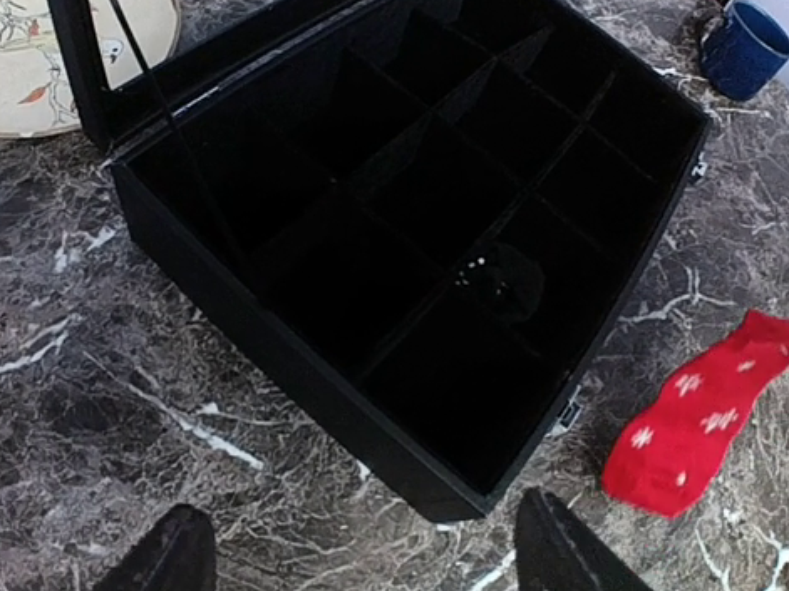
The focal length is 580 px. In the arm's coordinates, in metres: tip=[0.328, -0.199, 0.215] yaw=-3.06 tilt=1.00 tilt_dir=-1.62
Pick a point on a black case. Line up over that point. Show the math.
Black case: at (409, 179)
Going straight down, the gripper lands at: (282, 543)
Error right in the picture ≈ 0.071 m
Error up in the picture ≈ 0.223 m
Picture right, in the arm's axes = (cos(yaw), sin(yaw)) = (cos(-3.06), sin(-3.06)) = (-0.997, -0.082)
Picture up, in the arm's axes = (-sin(yaw), cos(yaw)) = (0.082, -0.997)
Move = error right · picture right + error up · picture up = 0.071 · (-0.997, -0.082) + 0.223 · (0.082, -0.997) = (-0.053, -0.228) m
Goal = tip + move = (0.328, -0.199) + (-0.053, -0.228) = (0.275, -0.427) m
Length of the move = √((-0.053)² + (-0.228)²) = 0.234 m
Lined up to begin with (within 0.02 m)? 0.234 ≥ 0.02, so no
